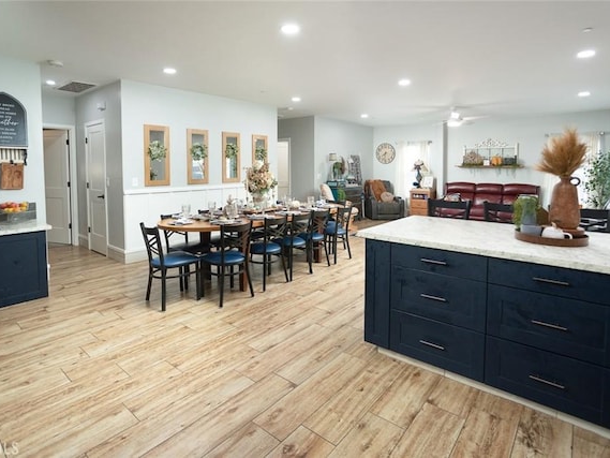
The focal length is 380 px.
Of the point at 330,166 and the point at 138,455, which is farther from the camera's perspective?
the point at 330,166

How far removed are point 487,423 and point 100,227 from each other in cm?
628

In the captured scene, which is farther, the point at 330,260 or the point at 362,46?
the point at 330,260

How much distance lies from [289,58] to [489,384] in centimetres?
391

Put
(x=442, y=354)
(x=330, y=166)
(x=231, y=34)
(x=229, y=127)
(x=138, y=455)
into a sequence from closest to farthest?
1. (x=138, y=455)
2. (x=442, y=354)
3. (x=231, y=34)
4. (x=229, y=127)
5. (x=330, y=166)

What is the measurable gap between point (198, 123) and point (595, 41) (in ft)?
18.0

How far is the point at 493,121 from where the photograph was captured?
9.78m

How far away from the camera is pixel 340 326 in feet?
11.3

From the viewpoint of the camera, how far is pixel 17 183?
4.49m

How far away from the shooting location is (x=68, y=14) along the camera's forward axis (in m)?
3.23

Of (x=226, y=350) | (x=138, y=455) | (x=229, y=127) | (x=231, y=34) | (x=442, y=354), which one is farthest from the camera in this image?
(x=229, y=127)

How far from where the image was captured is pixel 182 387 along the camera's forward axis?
247cm

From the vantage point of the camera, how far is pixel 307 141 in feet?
30.7

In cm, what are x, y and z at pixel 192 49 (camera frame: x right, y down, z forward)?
(-124, -197, 416)

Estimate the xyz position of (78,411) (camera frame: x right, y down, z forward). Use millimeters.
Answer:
(-1327, 1069, 2213)

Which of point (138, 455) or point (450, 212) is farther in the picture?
point (450, 212)

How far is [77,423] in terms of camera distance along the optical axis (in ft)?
6.92

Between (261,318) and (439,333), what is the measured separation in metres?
1.74

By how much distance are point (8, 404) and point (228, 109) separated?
227 inches

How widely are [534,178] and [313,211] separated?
7.21m

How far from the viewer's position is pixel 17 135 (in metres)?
4.49

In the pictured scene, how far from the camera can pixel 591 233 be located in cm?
273

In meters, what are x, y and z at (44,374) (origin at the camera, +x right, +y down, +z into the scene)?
(-1.80, 1.01, 2.61)
